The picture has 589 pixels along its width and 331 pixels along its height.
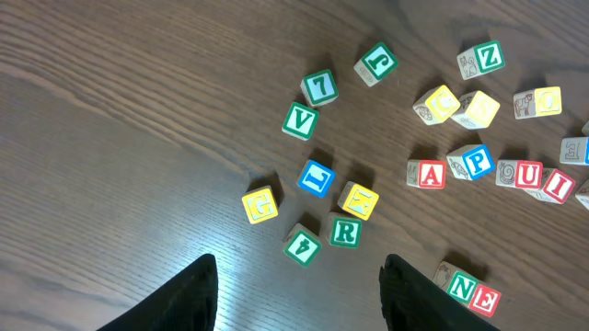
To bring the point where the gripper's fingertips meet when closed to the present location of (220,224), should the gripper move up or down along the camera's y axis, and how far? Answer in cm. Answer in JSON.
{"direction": "down", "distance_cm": 3.2}

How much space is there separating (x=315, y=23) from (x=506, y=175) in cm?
27.5

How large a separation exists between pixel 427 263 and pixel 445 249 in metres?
0.03

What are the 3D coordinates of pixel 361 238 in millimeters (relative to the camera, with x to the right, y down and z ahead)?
(74, 84, 344)

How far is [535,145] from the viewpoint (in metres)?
0.35

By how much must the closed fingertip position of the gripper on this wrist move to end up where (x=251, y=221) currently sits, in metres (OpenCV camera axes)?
(-0.045, 0.023, 0.210)

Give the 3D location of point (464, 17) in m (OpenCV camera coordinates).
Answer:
(0.193, -0.172, 0.341)

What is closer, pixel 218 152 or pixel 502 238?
pixel 218 152

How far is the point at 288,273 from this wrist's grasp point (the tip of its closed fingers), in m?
0.26

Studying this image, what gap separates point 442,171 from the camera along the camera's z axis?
316mm

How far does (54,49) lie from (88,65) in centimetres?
3.8

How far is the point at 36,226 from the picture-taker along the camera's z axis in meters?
0.32

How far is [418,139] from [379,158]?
5.1 cm

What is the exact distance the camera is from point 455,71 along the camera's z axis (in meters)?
0.34

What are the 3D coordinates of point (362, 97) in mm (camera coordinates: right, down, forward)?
(74, -77, 337)

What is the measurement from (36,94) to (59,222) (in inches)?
5.51

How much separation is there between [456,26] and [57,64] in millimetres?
443

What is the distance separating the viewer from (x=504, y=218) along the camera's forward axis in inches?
13.96

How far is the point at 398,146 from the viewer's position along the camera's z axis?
34.2 cm

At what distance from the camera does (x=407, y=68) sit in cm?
33.9

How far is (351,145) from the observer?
0.34 metres

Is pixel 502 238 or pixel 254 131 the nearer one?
pixel 254 131

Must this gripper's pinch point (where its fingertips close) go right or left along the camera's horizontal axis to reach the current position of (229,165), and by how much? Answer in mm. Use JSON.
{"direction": "left", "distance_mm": 73}

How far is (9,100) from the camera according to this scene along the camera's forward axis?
313mm

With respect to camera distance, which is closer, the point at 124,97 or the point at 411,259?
the point at 124,97
